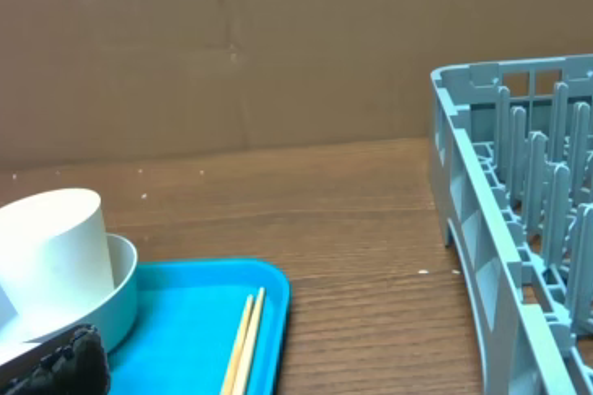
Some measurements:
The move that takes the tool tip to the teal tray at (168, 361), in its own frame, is 12.3 cm to the left, 18.7 cm down and 18.3 cm forward.
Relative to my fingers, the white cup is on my left.
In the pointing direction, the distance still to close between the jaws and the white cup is 19.4 cm.
